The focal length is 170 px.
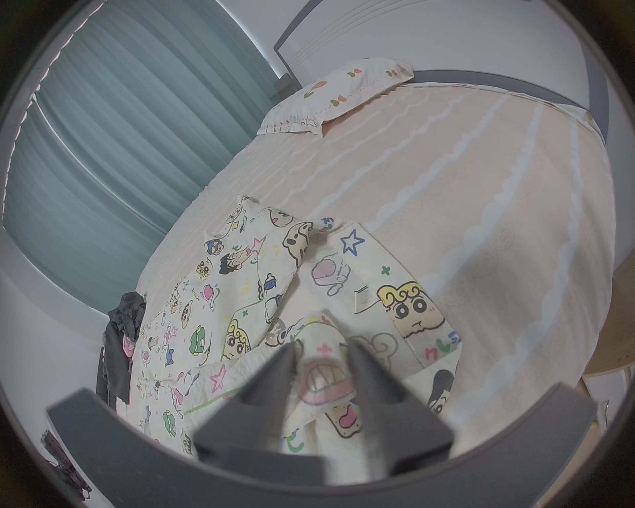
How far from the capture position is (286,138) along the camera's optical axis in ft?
1.633

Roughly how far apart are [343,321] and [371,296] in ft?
0.091

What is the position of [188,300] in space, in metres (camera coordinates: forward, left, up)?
(0.276, 0.250, -0.089)

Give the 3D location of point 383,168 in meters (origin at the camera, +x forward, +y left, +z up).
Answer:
(0.197, -0.084, 0.110)

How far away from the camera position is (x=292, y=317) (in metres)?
0.152

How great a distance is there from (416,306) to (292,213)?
19.6 cm

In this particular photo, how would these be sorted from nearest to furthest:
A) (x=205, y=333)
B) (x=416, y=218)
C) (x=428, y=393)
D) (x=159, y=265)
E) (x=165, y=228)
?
(x=428, y=393)
(x=416, y=218)
(x=205, y=333)
(x=159, y=265)
(x=165, y=228)

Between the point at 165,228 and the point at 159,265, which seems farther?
the point at 165,228

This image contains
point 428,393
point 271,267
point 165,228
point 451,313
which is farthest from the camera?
point 165,228

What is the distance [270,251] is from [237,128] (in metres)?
1.511

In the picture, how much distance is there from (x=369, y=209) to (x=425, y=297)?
106mm

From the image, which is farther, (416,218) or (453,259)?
(416,218)

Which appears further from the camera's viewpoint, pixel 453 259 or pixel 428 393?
pixel 453 259

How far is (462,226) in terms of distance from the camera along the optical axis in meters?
0.114

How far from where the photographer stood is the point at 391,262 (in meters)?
0.128

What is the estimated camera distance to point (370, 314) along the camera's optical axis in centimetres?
11.5

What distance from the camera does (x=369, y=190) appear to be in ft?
0.618

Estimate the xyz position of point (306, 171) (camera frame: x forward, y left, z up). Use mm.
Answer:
(291, 21, 149)

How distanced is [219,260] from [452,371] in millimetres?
309

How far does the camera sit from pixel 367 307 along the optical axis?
4.66 inches

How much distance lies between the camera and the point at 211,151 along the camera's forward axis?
111.9 cm

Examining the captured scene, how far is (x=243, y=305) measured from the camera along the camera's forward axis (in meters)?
0.188

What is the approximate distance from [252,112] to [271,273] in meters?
1.581
